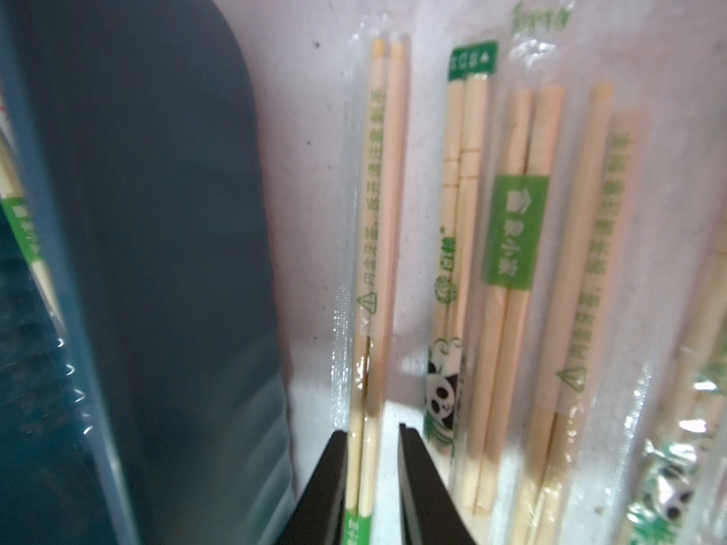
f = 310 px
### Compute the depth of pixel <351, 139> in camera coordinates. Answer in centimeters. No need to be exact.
9 cm

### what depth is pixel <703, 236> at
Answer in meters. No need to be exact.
0.06 m

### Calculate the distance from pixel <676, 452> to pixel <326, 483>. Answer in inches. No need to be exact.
4 in

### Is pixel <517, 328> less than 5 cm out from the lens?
no

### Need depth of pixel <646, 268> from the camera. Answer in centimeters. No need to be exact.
7 cm

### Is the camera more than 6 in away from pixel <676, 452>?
no

